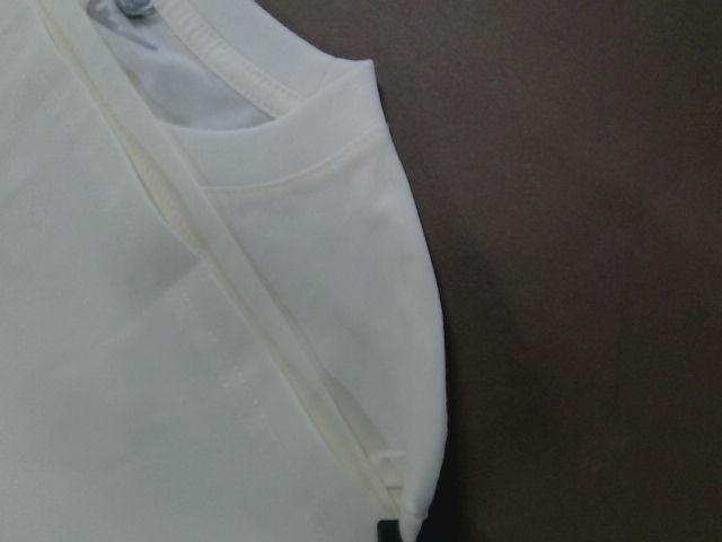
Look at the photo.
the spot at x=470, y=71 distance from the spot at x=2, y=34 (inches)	7.5
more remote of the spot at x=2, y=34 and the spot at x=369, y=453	spot at x=2, y=34
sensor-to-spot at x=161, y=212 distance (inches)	7.4
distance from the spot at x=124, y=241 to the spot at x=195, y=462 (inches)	3.2
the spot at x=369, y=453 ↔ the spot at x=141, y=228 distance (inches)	4.4
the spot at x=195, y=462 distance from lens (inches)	6.9
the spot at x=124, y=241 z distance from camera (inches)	7.5
